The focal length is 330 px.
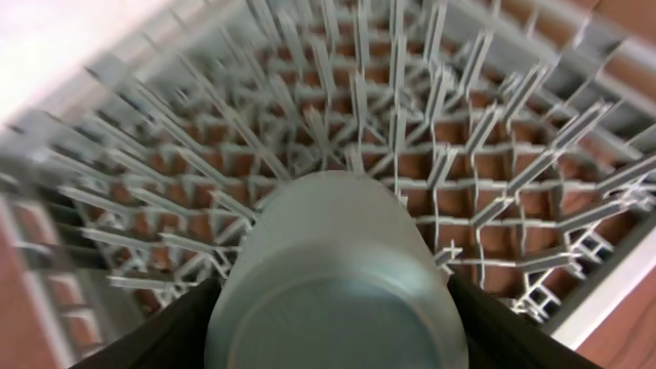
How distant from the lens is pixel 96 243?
366 mm

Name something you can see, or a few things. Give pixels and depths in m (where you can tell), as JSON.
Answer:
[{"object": "pale-blue cup", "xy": [333, 268], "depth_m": 0.066}, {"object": "grey rack", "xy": [462, 154]}]

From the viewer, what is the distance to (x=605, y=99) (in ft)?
1.00

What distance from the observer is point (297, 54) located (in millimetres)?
411

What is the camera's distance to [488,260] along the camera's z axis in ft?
1.00

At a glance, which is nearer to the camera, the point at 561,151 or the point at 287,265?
the point at 287,265

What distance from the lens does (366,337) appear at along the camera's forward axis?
6.7cm

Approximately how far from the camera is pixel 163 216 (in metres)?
0.37

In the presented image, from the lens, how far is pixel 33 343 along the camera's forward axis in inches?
14.01

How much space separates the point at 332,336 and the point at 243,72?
39.9 centimetres

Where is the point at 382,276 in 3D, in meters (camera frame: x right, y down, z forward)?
(0.012, 0.019, 0.067)

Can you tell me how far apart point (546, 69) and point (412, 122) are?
0.14 m

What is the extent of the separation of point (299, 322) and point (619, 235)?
1.160ft

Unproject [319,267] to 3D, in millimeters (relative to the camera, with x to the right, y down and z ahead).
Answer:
(-1, 17, 66)

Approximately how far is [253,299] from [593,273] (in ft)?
1.10

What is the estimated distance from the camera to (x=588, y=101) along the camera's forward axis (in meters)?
0.32

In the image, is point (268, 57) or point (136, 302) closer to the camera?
point (136, 302)

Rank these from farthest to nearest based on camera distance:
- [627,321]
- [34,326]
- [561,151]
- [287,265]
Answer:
[34,326] > [561,151] > [627,321] > [287,265]
